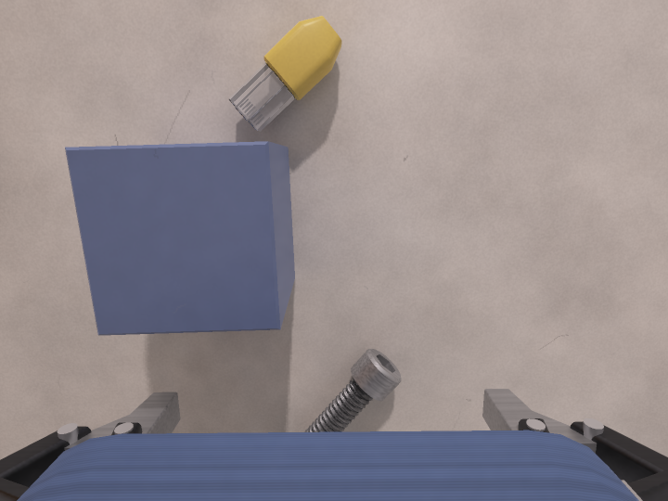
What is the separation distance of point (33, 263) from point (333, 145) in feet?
0.360

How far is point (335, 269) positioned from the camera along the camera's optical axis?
137 millimetres

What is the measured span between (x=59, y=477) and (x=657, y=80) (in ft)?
0.598

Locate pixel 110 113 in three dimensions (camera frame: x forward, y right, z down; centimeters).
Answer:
(12.4, -7.0, -4.3)

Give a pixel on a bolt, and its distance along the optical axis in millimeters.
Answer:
[359,391], 135 millimeters

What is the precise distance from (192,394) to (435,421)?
92 mm

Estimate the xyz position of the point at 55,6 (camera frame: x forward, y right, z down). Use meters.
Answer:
(0.117, -0.083, -0.073)

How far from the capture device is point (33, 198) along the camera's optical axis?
13.0 centimetres

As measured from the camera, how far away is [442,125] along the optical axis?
126 mm

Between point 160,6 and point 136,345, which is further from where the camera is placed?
point 136,345

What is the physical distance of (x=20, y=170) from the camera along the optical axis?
0.419 feet

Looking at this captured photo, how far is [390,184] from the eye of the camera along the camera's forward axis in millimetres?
130

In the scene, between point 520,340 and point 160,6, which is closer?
point 160,6

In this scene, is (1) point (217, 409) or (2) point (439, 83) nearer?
(2) point (439, 83)

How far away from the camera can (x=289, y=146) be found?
12.7 cm

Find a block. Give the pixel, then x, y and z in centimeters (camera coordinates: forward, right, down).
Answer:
(186, 236), at (8.9, -3.3, -0.3)

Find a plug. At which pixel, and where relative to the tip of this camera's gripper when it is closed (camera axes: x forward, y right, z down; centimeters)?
(289, 71), offset (-1.9, -1.1, -9.9)

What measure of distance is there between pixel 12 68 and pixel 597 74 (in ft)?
0.594

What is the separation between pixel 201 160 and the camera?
0.280 ft

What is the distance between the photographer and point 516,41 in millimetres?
121
